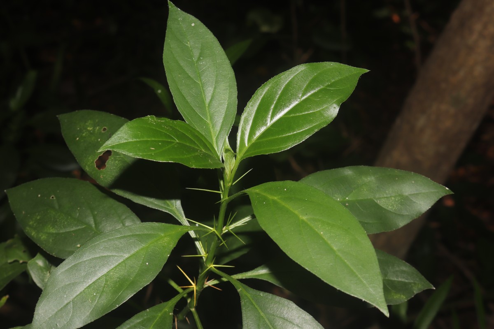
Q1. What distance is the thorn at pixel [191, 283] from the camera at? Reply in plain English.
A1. Maybe 0.403 m.

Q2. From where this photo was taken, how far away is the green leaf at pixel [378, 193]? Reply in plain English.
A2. 0.377 m, roughly.

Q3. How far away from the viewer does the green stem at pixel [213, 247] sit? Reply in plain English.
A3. About 0.359 m from the camera.

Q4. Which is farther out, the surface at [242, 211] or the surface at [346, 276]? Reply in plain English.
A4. The surface at [242, 211] is deeper.

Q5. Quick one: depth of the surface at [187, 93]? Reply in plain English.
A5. Somewhere near 0.351 m.

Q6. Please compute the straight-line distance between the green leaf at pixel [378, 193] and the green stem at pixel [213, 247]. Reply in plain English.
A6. It's about 0.108 m.

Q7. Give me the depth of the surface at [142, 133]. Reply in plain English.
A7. Maybe 0.301 m.

